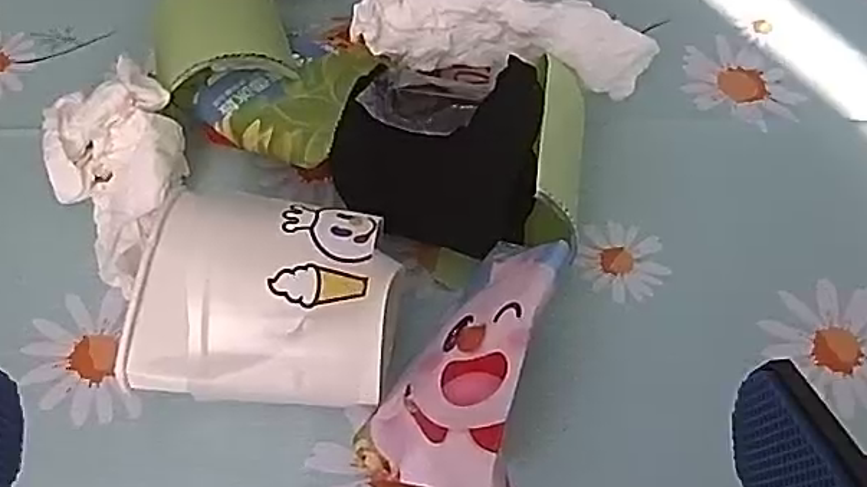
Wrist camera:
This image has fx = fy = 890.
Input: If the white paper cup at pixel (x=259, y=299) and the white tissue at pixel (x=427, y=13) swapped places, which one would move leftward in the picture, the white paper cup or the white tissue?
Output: the white tissue
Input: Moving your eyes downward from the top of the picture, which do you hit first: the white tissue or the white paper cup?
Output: the white tissue
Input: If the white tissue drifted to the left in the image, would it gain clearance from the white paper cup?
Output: no
